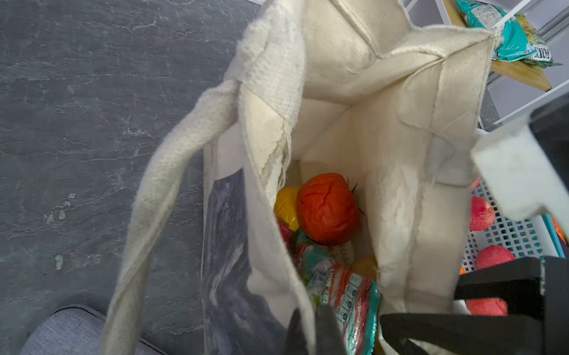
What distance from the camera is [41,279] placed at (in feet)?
0.98

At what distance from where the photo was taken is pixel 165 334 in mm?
312

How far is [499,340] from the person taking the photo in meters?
0.10

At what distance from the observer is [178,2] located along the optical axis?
0.49 meters

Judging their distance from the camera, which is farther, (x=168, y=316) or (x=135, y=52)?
(x=135, y=52)

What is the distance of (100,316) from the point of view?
0.930 feet

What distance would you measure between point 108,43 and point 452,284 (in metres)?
0.51

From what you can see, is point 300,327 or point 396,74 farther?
point 396,74

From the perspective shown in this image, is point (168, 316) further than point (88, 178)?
No

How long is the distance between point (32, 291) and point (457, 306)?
14.75 inches

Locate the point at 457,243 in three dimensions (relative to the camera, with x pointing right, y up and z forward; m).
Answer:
(0.104, -0.037, 0.156)

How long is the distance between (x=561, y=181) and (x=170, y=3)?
0.57 m

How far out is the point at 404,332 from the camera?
5.74 inches

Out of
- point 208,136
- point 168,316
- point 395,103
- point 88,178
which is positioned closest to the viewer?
point 208,136

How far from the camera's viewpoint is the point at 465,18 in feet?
1.62

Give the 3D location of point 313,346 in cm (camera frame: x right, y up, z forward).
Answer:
(0.8, -4.3, 7.5)

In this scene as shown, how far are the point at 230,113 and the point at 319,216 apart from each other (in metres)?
0.17

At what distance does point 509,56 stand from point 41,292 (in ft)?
2.53

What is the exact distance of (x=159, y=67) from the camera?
17.02 inches

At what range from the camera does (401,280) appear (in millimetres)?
173

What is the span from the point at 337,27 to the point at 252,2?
0.49 meters

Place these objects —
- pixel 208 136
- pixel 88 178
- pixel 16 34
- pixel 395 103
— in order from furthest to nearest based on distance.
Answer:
pixel 16 34
pixel 88 178
pixel 395 103
pixel 208 136

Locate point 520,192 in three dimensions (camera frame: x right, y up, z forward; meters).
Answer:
(0.083, -0.005, 0.090)
